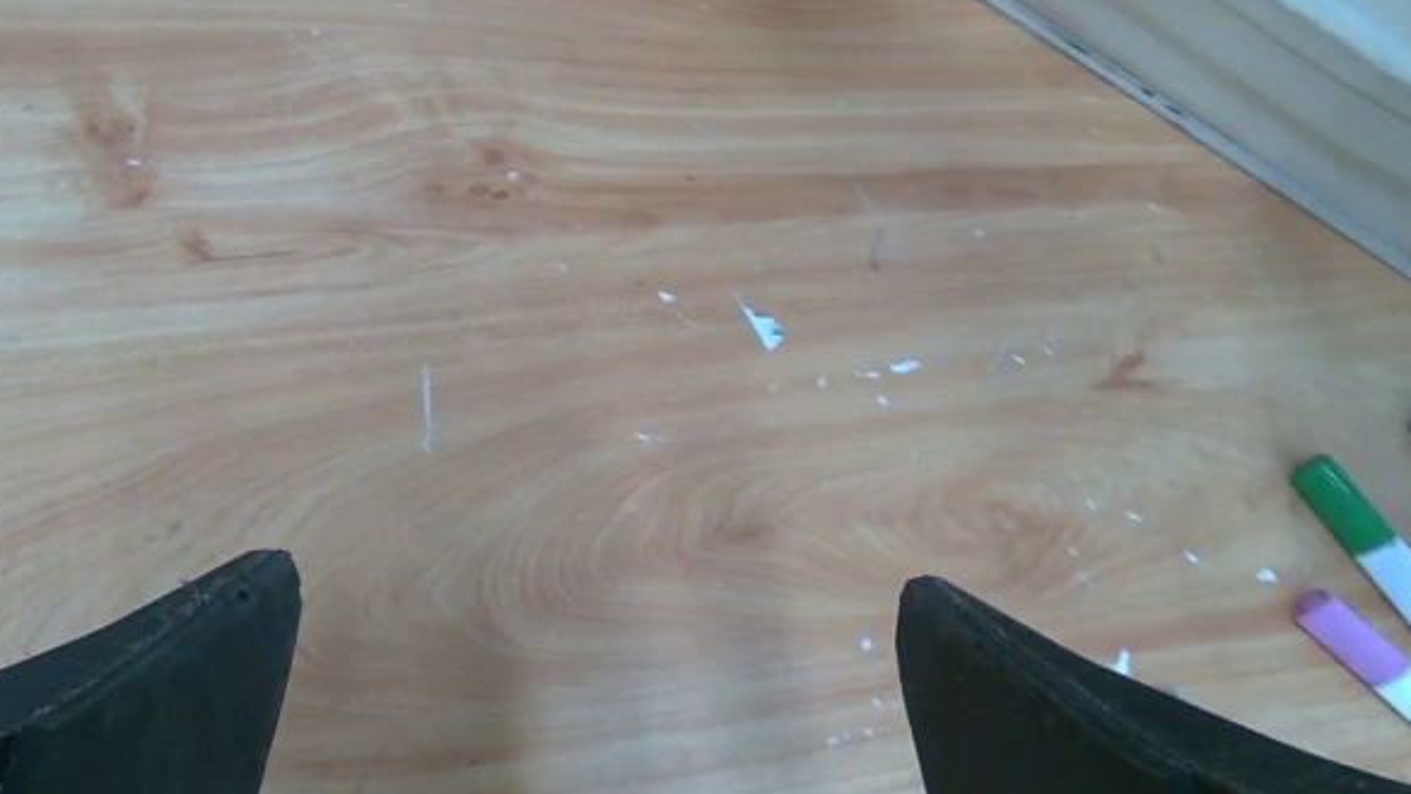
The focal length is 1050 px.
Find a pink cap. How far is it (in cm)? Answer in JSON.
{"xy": [1322, 614], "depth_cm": 29.1}
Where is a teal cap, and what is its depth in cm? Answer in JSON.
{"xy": [1344, 510], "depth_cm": 30.4}
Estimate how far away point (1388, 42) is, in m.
0.299
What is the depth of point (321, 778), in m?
0.220
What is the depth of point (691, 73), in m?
0.297
